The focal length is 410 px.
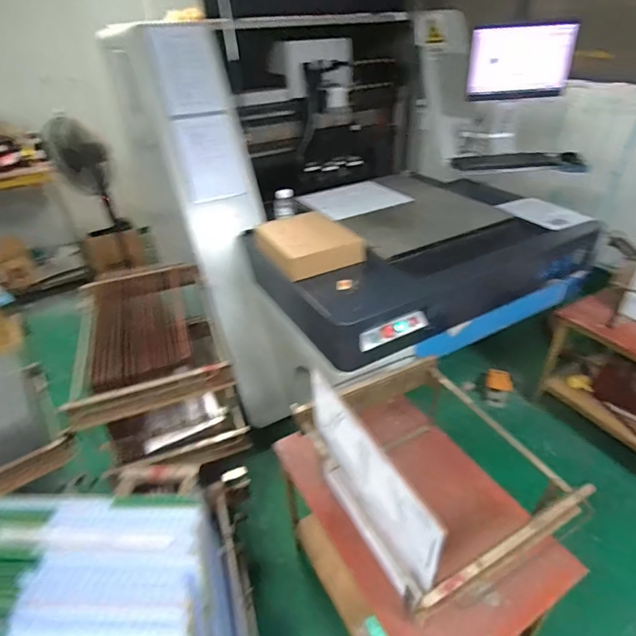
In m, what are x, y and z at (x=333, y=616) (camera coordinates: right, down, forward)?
(0.046, 0.900, 1.247)

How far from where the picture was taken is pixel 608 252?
6.621ft

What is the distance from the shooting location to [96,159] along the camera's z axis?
245.5 cm

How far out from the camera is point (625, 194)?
2.21 meters

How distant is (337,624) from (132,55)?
6.766 ft

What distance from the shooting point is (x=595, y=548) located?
1.42 meters

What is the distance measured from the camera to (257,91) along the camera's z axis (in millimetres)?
1840

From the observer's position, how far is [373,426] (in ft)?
4.19

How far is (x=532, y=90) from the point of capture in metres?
1.79

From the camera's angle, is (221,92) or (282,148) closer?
(221,92)

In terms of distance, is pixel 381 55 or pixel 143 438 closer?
pixel 143 438

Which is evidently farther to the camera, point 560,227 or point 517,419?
point 517,419

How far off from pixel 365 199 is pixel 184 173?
0.93 meters

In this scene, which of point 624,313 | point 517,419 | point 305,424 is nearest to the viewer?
point 305,424

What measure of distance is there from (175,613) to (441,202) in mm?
1916

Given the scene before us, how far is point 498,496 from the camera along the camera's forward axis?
1.01 m

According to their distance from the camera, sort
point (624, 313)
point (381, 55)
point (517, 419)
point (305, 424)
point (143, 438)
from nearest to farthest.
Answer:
point (305, 424), point (143, 438), point (624, 313), point (517, 419), point (381, 55)

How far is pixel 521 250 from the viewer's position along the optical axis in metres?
1.44

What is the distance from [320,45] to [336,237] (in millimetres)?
1087

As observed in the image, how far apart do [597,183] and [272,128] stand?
1822 mm

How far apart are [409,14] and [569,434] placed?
2040 mm

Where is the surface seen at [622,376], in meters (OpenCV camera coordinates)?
(1.199, 0.229, 1.629)

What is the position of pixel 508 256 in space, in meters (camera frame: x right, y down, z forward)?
(0.648, -0.209, 1.408)
